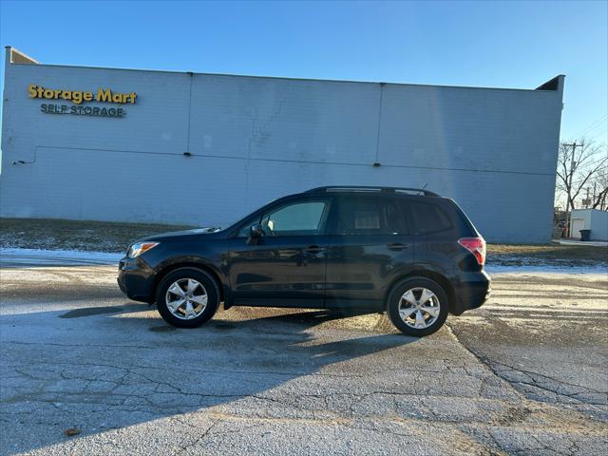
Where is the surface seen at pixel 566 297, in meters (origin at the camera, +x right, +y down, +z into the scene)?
(5.40, 1.43, 9.20)

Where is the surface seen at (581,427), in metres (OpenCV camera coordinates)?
(2.16, 1.54, 3.48)

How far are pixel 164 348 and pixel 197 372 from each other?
2.92ft

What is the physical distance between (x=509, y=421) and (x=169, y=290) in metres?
4.16

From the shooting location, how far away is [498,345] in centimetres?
559

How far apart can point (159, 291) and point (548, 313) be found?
20.7ft

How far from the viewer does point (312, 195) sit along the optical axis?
5.95 m

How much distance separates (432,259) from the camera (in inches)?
225

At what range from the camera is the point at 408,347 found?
5.39m

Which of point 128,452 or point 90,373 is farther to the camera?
point 90,373

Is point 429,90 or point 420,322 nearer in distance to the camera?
point 420,322

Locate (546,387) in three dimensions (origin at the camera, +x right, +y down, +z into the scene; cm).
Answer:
(231, 152, 427)

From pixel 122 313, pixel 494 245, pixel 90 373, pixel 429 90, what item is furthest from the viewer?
pixel 429 90

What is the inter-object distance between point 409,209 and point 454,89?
71.2 feet

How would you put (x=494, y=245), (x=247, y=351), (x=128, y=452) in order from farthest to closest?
1. (x=494, y=245)
2. (x=247, y=351)
3. (x=128, y=452)

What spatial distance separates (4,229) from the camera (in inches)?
771

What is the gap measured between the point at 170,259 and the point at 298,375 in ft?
7.99

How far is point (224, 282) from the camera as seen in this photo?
5.79 metres

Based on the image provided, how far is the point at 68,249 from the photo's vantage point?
52.7 ft

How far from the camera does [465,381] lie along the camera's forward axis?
4340 mm

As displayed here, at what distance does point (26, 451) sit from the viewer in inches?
115

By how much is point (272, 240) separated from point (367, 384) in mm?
2271

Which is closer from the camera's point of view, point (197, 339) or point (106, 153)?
point (197, 339)
